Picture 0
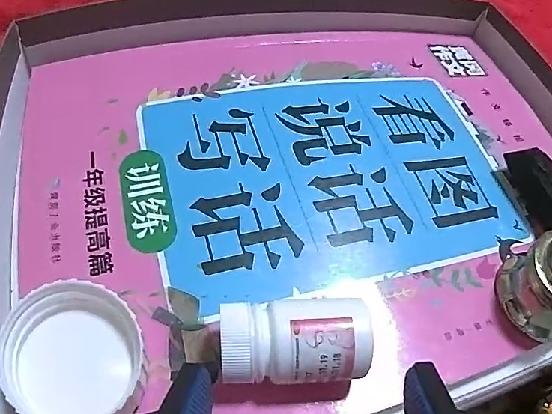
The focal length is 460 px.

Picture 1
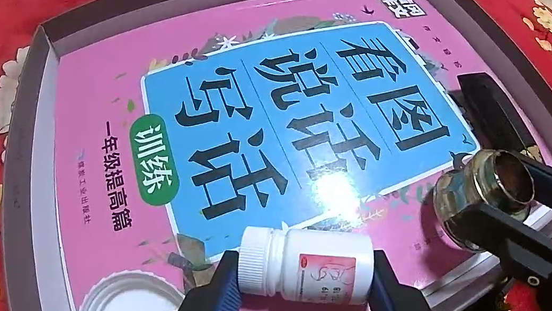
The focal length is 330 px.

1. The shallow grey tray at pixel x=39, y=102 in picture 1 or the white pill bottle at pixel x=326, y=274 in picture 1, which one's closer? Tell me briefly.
The white pill bottle, by the look of it.
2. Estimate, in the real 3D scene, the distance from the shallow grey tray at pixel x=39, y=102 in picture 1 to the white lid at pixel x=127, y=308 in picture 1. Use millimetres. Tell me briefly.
Approximately 129 mm.
